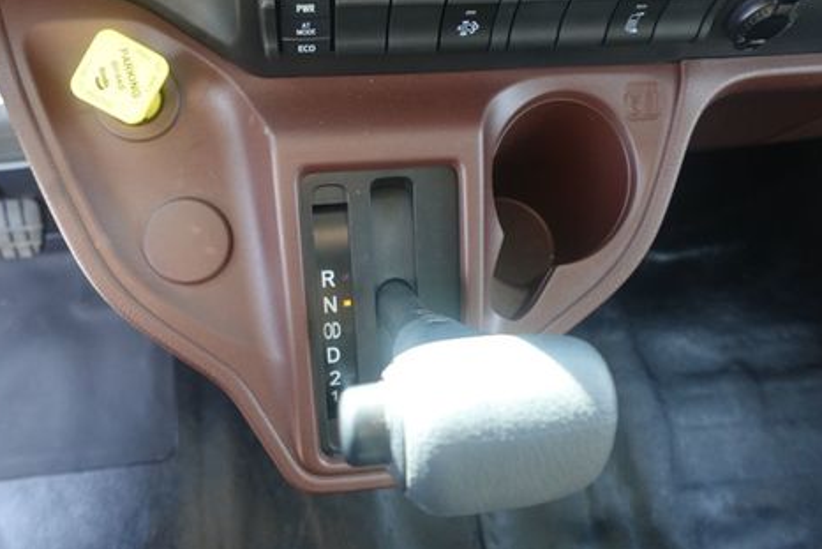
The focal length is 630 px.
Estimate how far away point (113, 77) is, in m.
0.351
